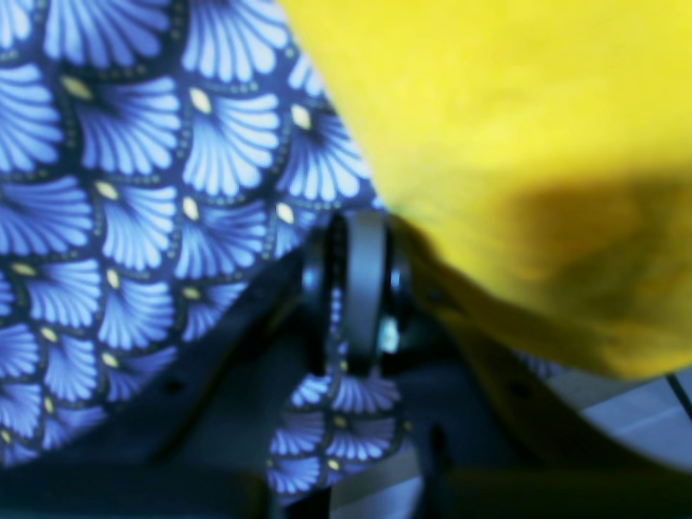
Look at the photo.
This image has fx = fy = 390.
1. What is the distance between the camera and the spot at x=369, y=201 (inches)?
4.9
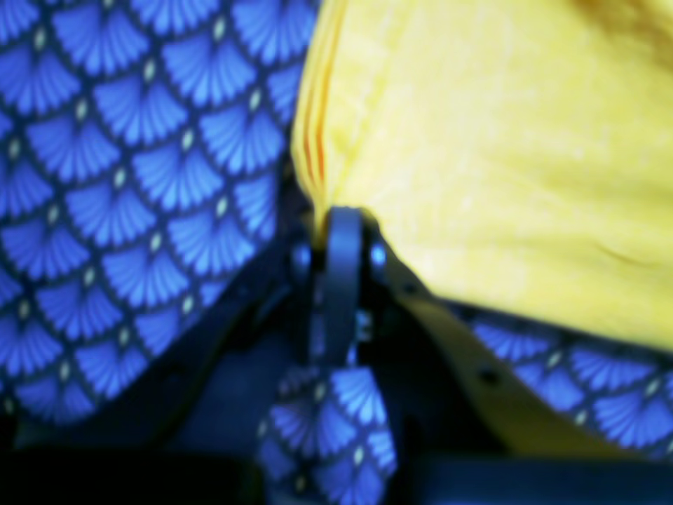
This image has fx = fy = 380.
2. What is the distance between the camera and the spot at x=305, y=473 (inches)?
5.7
